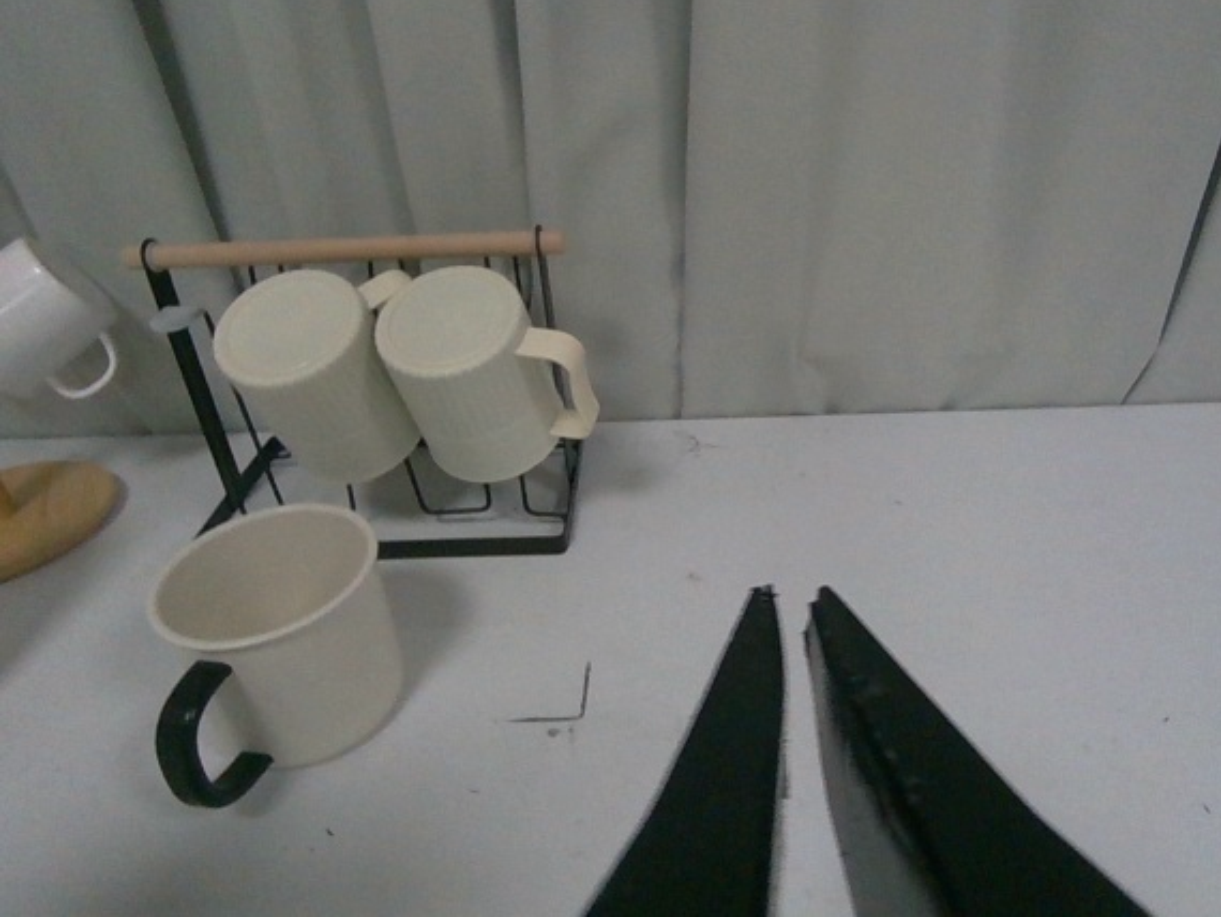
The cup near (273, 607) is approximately 0.08m in width.
